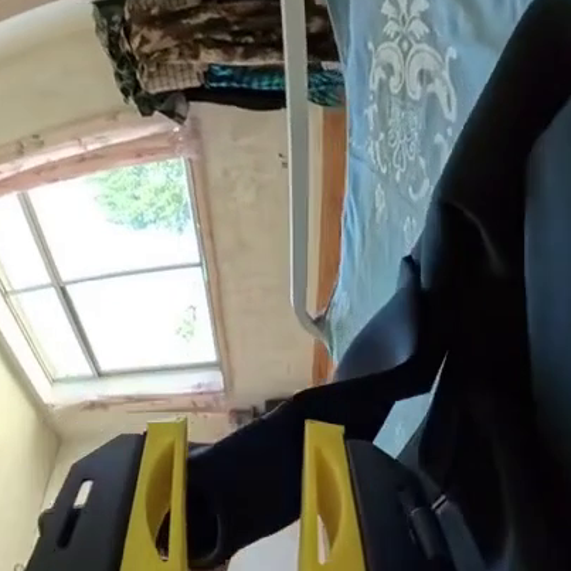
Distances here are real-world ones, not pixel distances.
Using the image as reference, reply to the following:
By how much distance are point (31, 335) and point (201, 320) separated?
1.720 metres

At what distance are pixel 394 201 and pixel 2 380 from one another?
386.6 cm

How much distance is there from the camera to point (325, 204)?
2.897 m

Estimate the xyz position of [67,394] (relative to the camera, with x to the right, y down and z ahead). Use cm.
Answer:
(-228.5, 101.0, 365.4)

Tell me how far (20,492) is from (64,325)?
171.7 cm

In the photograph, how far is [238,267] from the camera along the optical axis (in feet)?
10.246

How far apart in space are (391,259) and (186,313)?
10.314 feet

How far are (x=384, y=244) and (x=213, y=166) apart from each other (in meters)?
2.303

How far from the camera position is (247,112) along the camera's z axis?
2480 mm

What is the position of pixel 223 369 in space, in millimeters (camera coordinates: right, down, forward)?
(-587, 768, 3659)

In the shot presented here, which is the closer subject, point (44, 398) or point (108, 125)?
point (108, 125)

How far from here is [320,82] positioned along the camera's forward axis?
6.281 feet

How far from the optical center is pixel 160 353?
375.3 centimetres

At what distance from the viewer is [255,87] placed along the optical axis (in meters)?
1.940

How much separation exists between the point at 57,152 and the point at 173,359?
2.208 m

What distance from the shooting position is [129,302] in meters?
3.393

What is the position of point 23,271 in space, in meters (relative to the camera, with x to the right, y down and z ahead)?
(-2.242, -0.279, 3.089)

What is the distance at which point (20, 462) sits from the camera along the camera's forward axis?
3046mm

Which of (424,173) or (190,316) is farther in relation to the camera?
(190,316)

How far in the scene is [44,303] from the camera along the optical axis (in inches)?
129.84

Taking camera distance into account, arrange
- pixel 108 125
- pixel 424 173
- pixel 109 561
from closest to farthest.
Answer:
pixel 109 561 < pixel 424 173 < pixel 108 125

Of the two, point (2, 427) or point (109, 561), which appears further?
point (2, 427)

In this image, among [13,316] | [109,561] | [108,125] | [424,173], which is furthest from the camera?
[13,316]
